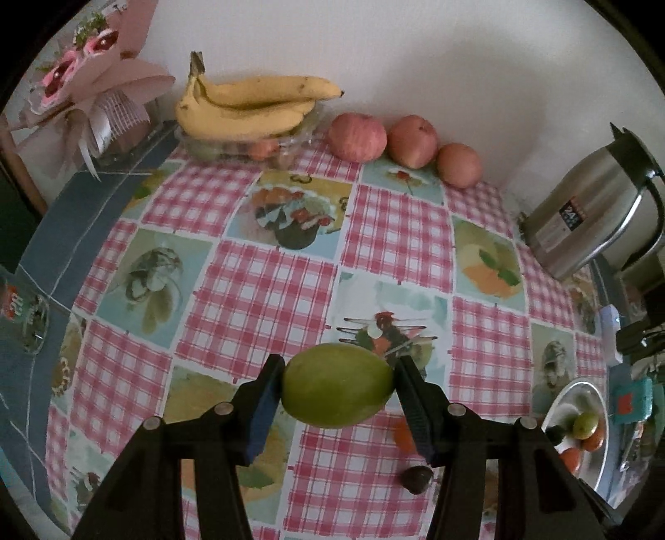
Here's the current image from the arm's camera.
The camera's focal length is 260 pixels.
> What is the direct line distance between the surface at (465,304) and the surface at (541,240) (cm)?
20 cm
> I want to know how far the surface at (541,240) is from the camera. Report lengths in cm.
30 cm
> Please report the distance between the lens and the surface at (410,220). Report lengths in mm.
287 mm
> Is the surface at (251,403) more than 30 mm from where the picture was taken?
yes
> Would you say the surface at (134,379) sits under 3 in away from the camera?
no
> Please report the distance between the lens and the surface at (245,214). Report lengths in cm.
26 cm
